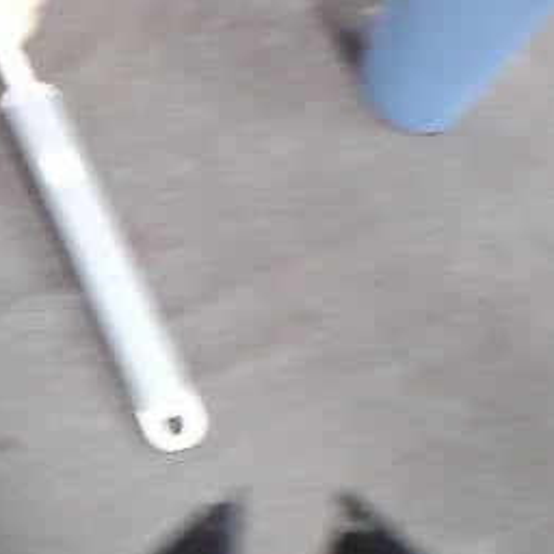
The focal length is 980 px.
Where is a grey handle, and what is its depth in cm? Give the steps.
Pixel: (167, 407)
Endpoints: (18, 84), (185, 446)
Size in the image = sqrt((185 - 18)^2 + (446 - 84)^2) = 399 px
Actual size ≈ 16.2 cm
Depth = focal length * actual size / size in the image = 980 * 16.2 / 399 = 39.8 cm
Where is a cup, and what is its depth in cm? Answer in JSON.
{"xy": [451, 18], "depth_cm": 43.2}
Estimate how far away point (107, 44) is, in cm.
45.0
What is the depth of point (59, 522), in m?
0.33
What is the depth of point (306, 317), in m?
0.41
